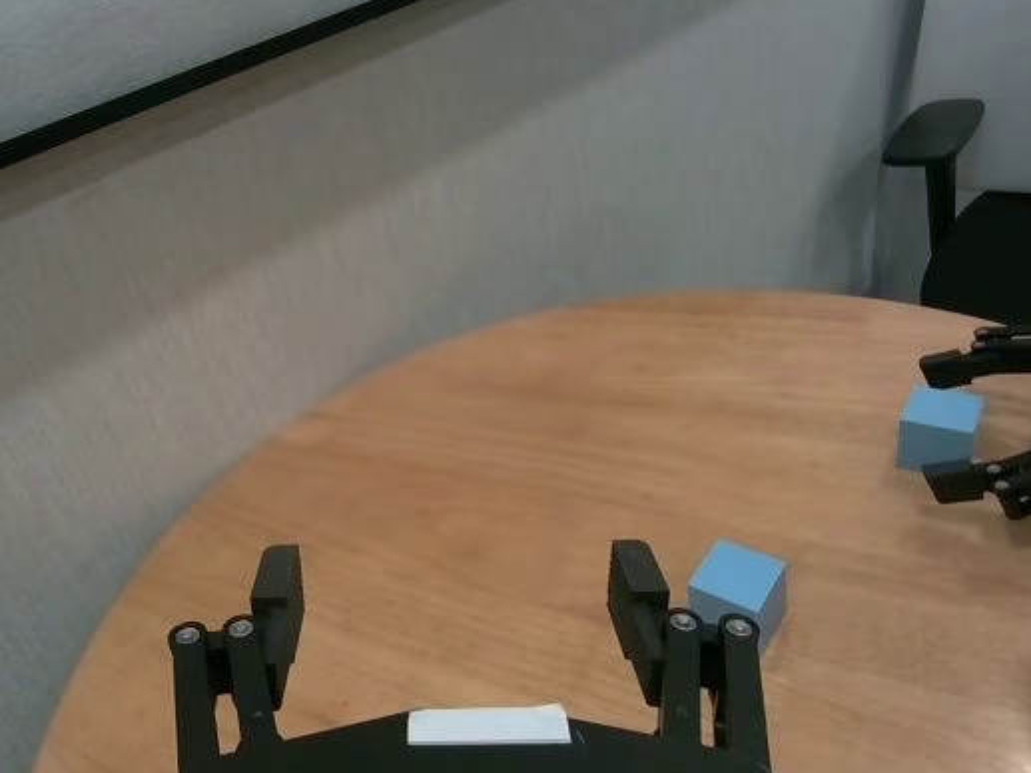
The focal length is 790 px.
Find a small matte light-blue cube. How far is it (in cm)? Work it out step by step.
Pixel: (736, 578)
Opposite edges: (699, 566), (785, 613)
Size in pixels = √((785 - 699)² + (613 - 566)²) = 98 px
Physical size ≈ 4.1 cm
Distance = focal length · physical size / size in pixels = 790 · 4.1 / 98 = 33.1 cm
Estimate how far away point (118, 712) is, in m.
0.384
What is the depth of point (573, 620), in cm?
36.2
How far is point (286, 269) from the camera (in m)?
0.538
